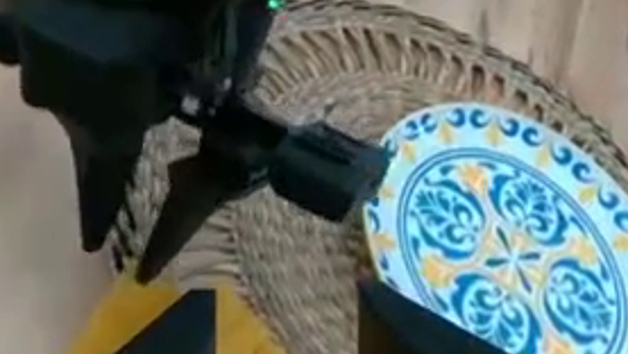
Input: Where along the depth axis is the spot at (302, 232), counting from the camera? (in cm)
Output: Estimated at 40.2 centimeters.
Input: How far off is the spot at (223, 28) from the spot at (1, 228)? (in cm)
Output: Estimated: 17.1 centimeters.
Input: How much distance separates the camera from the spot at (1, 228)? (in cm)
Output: Looks like 33.6 centimeters.
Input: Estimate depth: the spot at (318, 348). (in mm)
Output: Roughly 367 millimeters from the viewpoint.
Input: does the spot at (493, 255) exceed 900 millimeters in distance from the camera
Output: no
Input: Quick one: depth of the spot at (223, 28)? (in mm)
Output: Its depth is about 238 millimeters.
